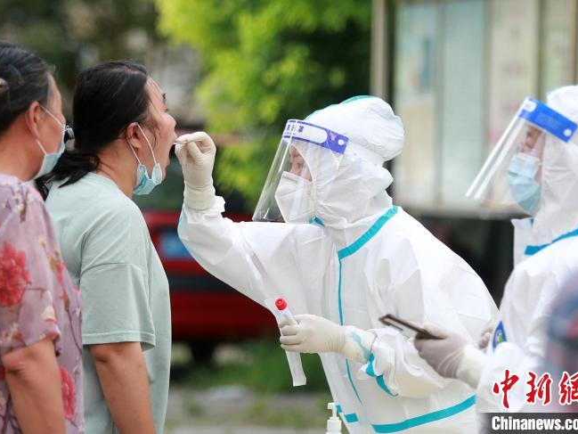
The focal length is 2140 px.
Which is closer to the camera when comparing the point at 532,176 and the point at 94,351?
the point at 94,351

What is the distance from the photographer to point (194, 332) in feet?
49.8

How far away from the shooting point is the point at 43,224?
4419mm

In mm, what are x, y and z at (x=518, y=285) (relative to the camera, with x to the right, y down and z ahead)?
(546, 163, 5093)

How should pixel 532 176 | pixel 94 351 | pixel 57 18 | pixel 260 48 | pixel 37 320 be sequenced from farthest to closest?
pixel 57 18, pixel 260 48, pixel 532 176, pixel 94 351, pixel 37 320

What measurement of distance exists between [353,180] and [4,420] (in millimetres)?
2134

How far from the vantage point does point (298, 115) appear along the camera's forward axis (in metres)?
14.6

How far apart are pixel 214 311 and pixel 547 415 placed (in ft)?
33.8

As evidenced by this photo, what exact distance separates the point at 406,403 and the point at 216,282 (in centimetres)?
888

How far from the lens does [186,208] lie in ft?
21.7

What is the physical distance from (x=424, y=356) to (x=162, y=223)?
9612 millimetres

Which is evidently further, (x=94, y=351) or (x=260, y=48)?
(x=260, y=48)

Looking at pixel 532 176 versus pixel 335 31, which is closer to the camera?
pixel 532 176

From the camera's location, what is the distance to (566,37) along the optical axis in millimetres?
13426

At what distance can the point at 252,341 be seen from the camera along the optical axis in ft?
51.1

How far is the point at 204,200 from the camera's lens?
6567 mm

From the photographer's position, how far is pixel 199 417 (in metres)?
13.2

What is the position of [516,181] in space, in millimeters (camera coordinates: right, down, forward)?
(682, -107, 6409)

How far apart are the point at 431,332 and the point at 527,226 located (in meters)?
1.38

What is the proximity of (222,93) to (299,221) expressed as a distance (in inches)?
361

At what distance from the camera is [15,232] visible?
4290 mm

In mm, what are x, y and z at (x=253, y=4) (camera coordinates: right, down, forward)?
(-243, -1453, 14633)

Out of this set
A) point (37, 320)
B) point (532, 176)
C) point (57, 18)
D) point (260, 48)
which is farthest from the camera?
point (57, 18)
